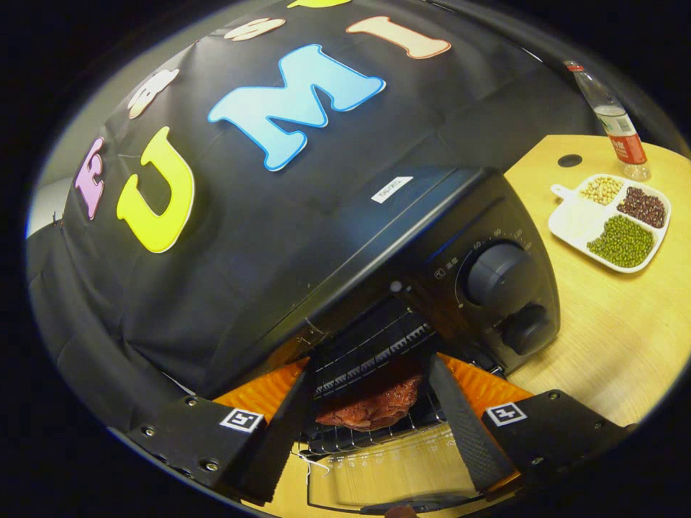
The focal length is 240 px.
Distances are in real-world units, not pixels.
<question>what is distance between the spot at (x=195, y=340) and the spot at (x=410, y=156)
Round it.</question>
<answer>approximately 32 in</answer>
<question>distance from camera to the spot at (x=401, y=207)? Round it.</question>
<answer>approximately 4 in</answer>
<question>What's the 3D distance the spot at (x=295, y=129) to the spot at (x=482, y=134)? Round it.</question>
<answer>approximately 16 in</answer>
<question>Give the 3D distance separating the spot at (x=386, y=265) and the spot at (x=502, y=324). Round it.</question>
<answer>approximately 4 in</answer>
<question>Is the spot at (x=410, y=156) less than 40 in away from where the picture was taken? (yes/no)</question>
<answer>yes</answer>
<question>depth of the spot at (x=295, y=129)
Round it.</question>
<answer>approximately 16 in</answer>
